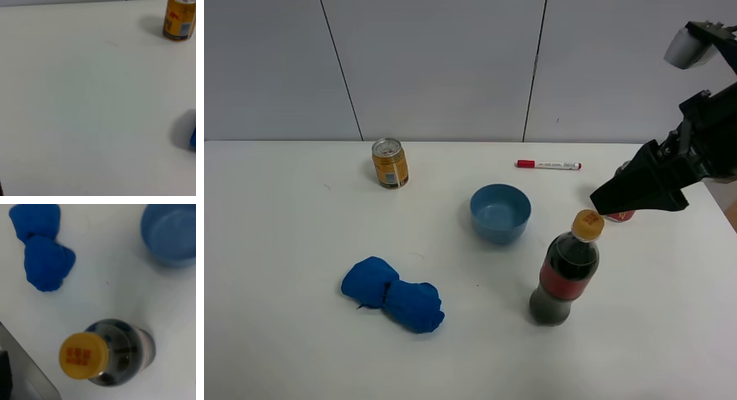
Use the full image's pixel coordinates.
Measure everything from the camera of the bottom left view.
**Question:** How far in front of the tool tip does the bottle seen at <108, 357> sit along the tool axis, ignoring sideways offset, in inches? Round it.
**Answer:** 2 in.

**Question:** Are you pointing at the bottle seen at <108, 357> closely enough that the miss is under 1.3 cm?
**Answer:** No.

